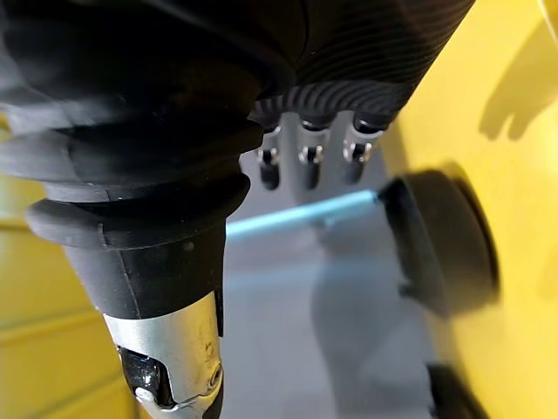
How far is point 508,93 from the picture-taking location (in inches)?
7.44

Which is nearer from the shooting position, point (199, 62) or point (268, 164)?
point (199, 62)

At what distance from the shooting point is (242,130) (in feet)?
0.201

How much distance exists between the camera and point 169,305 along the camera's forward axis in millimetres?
71

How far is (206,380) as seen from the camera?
3.51 inches

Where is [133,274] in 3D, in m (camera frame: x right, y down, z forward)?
(-0.033, 0.013, 0.063)

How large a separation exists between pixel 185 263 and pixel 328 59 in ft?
0.231

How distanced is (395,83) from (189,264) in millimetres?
90

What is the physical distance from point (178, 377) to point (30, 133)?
0.076 meters

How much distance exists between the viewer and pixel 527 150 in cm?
18.1

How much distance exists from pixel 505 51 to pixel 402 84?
168mm

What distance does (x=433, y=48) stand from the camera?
0.257 ft

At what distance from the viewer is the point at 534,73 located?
0.161 metres

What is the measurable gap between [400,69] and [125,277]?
10.1 centimetres

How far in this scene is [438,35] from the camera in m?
0.074

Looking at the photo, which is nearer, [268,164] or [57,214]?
[57,214]

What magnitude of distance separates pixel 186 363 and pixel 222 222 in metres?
0.048

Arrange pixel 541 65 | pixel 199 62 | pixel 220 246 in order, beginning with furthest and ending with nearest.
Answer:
1. pixel 541 65
2. pixel 220 246
3. pixel 199 62

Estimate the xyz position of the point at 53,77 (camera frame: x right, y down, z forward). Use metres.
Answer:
(-0.033, -0.022, 0.040)

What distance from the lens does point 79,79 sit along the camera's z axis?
41 millimetres

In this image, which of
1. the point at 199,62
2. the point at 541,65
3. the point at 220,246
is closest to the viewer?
the point at 199,62

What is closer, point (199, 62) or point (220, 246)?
point (199, 62)

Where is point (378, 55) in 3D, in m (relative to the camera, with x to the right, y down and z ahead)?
(0.032, -0.048, 0.078)
